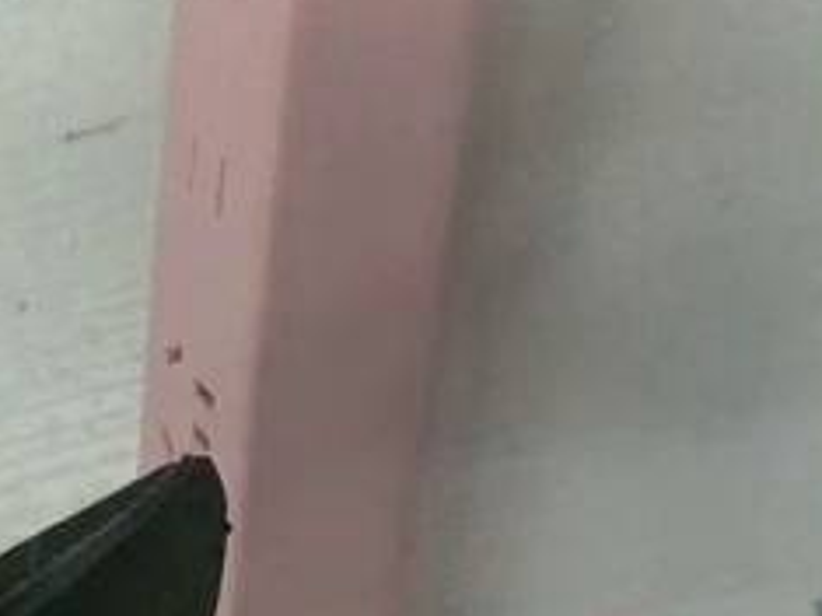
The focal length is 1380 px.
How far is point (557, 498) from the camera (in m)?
0.225
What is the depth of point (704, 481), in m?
0.224
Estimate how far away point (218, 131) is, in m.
0.192
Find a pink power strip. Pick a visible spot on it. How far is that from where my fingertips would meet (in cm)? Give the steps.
Where the fingertips would meet: pixel (599, 499), depth ~ 14.9 cm
Pink power strip: pixel (323, 250), depth ~ 18.9 cm
Ahead = object depth - fingertip depth = 18.9 - 14.9 = 4.0 cm
Right of the fingertips ~ -3.8 cm
Down from the fingertips ~ -2.9 cm
Distance = sqrt(ahead**2 + right**2 + down**2) = sqrt(4.0**2 + (-3.8)**2 + (-2.9)**2) = 6.2 cm
